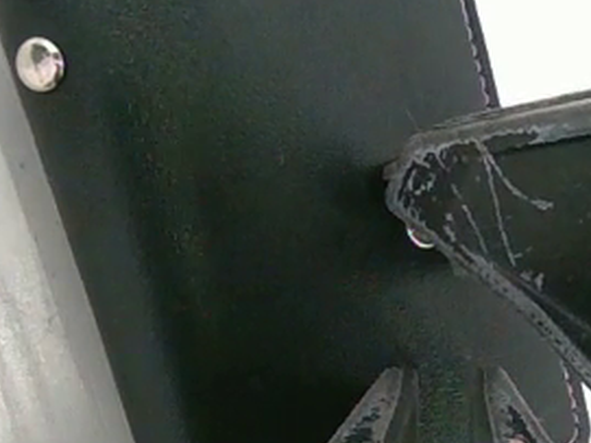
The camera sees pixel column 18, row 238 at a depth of 139mm.
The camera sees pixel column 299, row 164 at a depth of 145mm.
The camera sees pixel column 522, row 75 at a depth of 193mm.
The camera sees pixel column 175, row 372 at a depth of 133mm.
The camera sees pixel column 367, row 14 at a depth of 154mm.
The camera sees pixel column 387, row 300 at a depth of 152mm.
